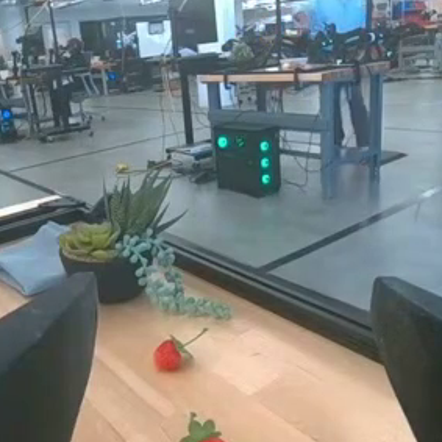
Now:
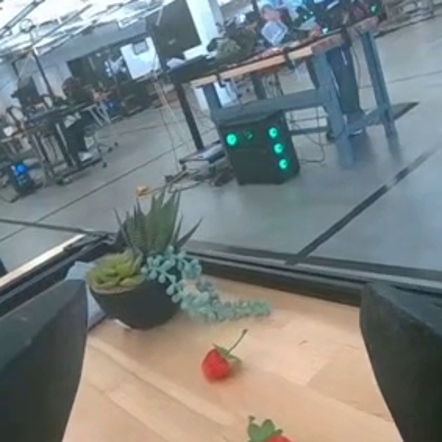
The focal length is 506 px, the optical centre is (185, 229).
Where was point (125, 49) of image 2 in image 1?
[141, 25]
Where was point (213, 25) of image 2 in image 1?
[232, 26]
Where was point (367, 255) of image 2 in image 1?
[323, 286]
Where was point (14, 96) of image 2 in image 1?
[19, 41]
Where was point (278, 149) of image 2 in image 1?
[265, 163]
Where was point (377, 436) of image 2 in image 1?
out of view
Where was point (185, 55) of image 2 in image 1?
[198, 48]
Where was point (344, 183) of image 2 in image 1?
[318, 212]
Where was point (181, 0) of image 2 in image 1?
out of view
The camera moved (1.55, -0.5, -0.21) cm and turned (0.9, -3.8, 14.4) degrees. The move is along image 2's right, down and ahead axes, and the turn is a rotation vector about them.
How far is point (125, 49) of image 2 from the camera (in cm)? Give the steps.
In image 1: (141, 25)
Lens distortion: small
Without the rotation = (141, 25) rotated by (-0.9, 3.8, -14.4) degrees = (127, 48)
Parallax in x = 127 − 125 = 2 px, too small to triangulate
Depth by eye ≈ 427.6 cm
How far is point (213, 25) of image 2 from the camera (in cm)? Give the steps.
In image 1: (232, 26)
Lens distortion: small
Without the rotation = (232, 26) rotated by (-0.9, 3.8, -14.4) degrees = (214, 25)
Parallax in x = 214 − 213 = 1 px, too small to triangulate
Depth by eye ≈ 351.7 cm
